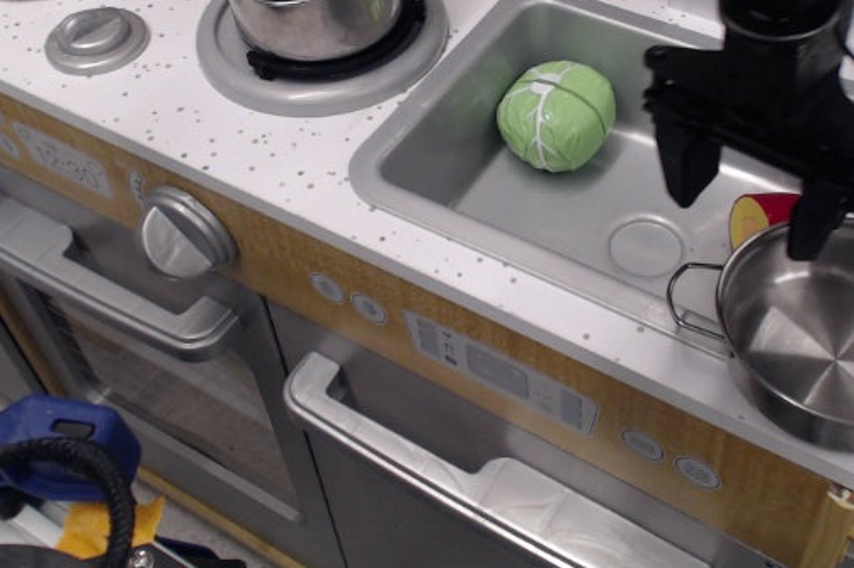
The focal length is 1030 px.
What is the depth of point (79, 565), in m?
0.260
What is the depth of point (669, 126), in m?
0.405
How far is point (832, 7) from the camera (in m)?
0.344
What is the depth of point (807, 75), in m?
0.364
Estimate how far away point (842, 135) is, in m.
0.366
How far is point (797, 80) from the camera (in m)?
0.357
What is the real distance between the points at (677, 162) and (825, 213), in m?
0.064
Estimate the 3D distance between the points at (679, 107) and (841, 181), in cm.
6.8
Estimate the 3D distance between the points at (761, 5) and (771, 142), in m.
0.068
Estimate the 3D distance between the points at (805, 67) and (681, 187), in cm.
8.8
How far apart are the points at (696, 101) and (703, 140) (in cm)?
2.2
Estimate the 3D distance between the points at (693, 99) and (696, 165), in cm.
3.4
